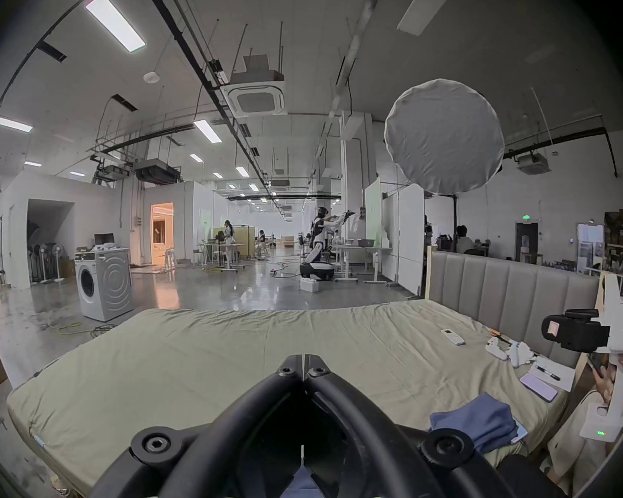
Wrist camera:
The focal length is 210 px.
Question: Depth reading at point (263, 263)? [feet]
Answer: I'd estimate 22.1 ft.

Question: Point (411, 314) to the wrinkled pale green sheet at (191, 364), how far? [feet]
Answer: My estimate is 3.7 ft.

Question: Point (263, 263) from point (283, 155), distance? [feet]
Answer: I'd say 15.9 ft.

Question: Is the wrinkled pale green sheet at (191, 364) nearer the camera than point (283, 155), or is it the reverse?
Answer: The wrinkled pale green sheet at (191, 364).

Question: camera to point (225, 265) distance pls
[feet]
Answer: Roughly 19.6 ft.

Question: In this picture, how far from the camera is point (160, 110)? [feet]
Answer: 15.1 ft or so.

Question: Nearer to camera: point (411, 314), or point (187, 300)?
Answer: The closer one is point (411, 314).

